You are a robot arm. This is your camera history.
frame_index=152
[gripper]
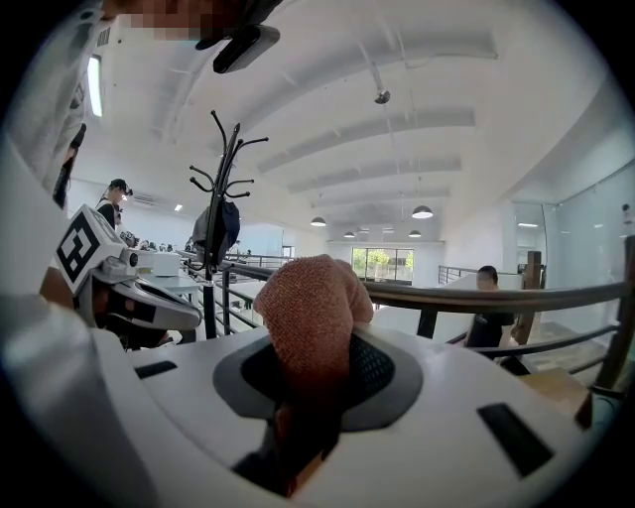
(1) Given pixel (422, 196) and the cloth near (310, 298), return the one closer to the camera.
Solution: the cloth near (310, 298)
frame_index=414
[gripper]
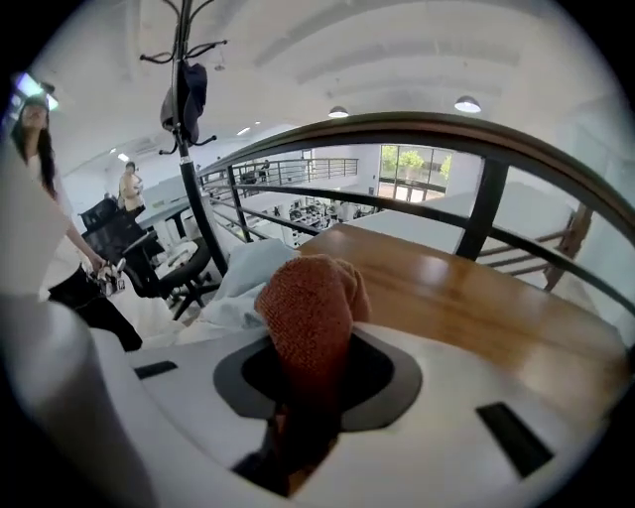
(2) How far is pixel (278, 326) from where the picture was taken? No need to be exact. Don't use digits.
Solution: seventy-one millimetres
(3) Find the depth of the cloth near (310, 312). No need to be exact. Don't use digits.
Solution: seventy-two millimetres
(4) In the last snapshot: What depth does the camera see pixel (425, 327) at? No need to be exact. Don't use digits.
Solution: one hundred fifty-six millimetres
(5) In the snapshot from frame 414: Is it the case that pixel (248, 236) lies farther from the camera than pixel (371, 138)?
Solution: yes
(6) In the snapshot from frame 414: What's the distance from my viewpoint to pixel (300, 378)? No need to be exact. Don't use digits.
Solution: seventy millimetres
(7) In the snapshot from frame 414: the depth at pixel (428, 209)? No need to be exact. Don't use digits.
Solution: three hundred forty millimetres
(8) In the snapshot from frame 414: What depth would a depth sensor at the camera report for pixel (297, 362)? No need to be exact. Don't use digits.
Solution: seventy millimetres
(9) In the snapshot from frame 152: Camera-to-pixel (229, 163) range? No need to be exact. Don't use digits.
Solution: five hundred thirty-one millimetres
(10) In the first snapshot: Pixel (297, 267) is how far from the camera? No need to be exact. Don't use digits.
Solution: eighty millimetres
